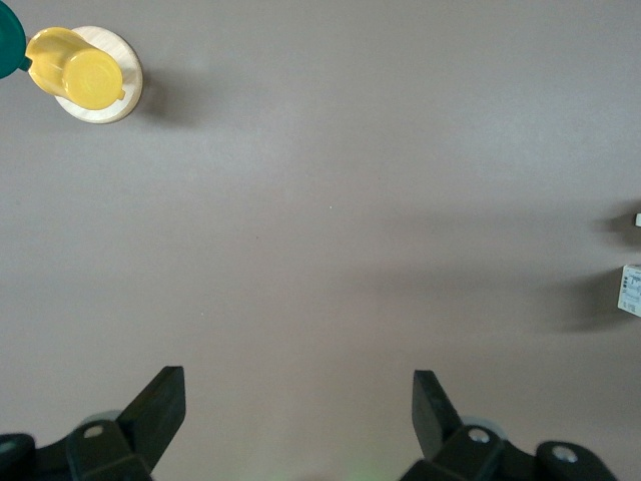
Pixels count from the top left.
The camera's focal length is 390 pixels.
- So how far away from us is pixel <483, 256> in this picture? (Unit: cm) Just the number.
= 61.1
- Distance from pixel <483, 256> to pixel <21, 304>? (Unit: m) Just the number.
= 0.746
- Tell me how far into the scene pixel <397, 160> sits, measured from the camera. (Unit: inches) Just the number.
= 23.0
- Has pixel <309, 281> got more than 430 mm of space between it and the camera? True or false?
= True.
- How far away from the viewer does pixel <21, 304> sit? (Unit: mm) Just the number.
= 623
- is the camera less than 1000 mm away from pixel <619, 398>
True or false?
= True.
